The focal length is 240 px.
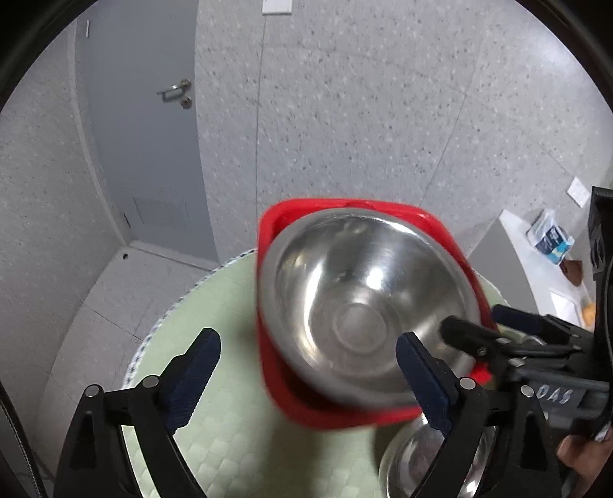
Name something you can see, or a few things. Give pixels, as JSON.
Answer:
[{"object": "large steel bowl", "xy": [360, 307]}, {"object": "red plate", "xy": [291, 398]}, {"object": "round green tabletop", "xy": [230, 429]}]

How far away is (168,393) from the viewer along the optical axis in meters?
0.06

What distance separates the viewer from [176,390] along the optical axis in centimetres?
6.7

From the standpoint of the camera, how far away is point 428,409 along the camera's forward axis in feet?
0.23

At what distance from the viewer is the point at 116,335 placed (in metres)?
1.04

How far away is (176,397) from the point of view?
0.07 metres
